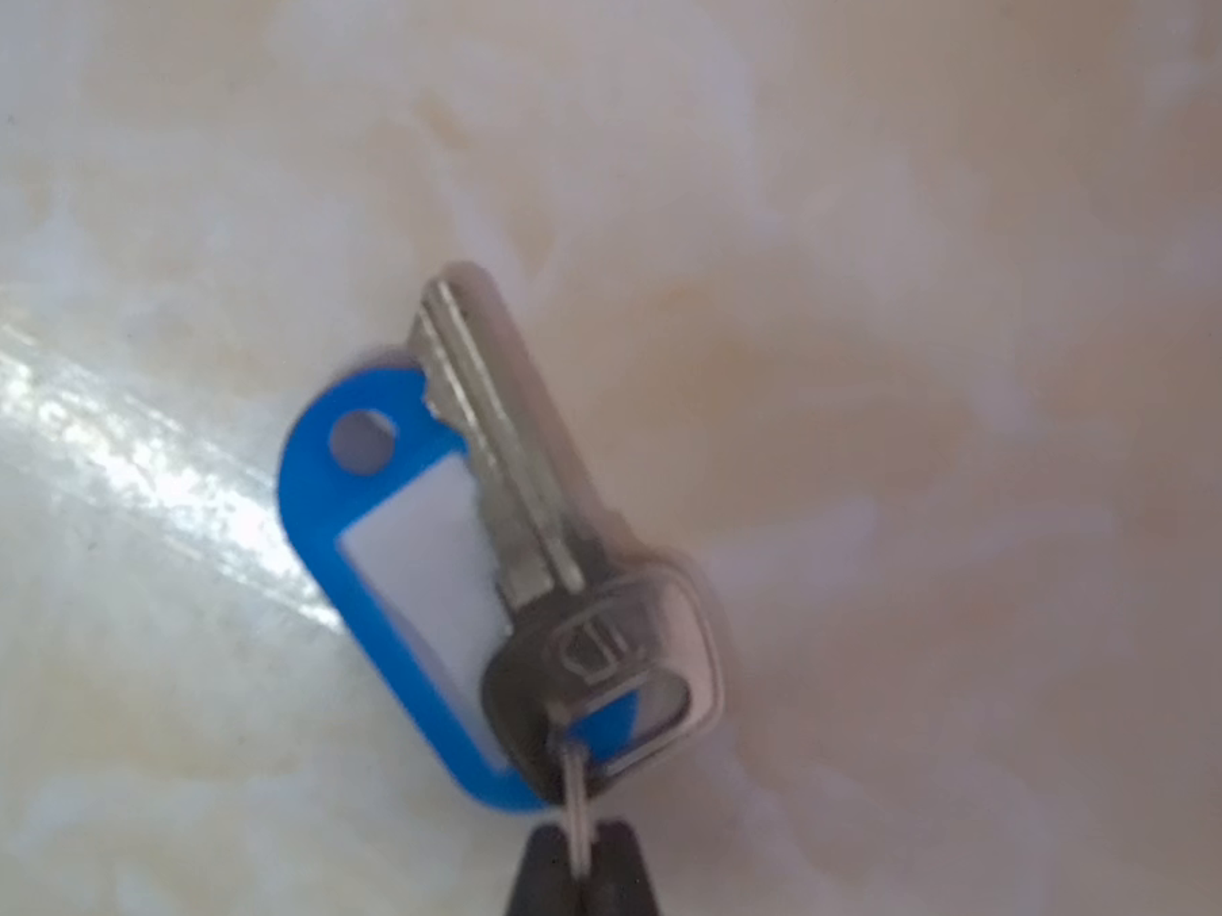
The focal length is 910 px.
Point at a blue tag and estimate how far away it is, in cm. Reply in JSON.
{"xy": [379, 514], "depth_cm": 9.2}
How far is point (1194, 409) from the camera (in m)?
0.093
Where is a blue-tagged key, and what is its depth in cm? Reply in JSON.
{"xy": [532, 633], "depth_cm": 9.2}
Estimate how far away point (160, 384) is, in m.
0.093
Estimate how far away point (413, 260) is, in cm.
9.0
